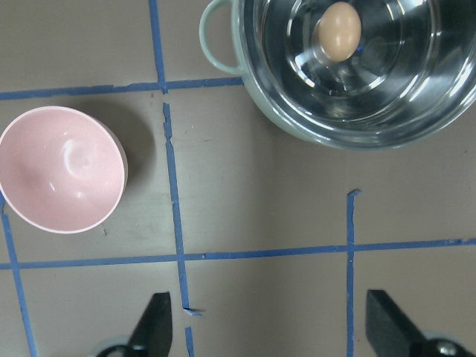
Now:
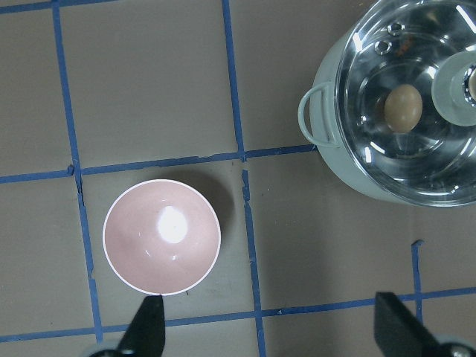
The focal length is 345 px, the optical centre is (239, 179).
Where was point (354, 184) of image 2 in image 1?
[274, 122]
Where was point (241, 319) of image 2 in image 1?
[162, 262]
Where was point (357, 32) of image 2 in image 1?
out of view
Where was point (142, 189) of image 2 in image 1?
[37, 117]
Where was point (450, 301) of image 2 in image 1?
[384, 255]
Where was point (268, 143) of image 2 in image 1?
[193, 73]
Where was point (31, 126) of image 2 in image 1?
out of view
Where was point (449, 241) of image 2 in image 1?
[389, 192]
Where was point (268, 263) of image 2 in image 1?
[192, 206]
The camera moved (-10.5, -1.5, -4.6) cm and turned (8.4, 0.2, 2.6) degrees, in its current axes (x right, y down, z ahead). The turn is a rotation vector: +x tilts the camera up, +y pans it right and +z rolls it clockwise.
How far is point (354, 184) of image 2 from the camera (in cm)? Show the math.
Match in image 1: (274, 122)
Lens distortion: small
Corrected for the turn = (274, 122) rotated by (-8.4, -0.2, -2.6) degrees = (271, 172)
Shift in x = 271 − 354 = -83 px
Pixels from centre = 271 − 239 = 32 px
Depth = (focal length × move right − pixels from centre × move ahead) ÷ shift = (345 × (-10.5) − 32 × (-4.6)) ÷ (-83) = (-3622.5 − (-147.2)) ÷ (-83) = -3475.3 ÷ (-83) = 41.9 cm
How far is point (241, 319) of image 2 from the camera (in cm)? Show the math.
Match in image 1: (162, 262)
Lens distortion: small
Corrected for the turn = (162, 262) rotated by (-8.4, -0.2, -2.6) degrees = (162, 322)
Shift in x = 162 − 241 = -79 px
Pixels from centre = 162 − 239 = -77 px
Depth = (focal length × move right − pixels from centre × move ahead) ÷ shift = (345 × (-10.5) − (-77) × (-4.6)) ÷ (-79) = (-3622.5 − 354.2) ÷ (-79) = -3976.7 ÷ (-79) = 50.3 cm
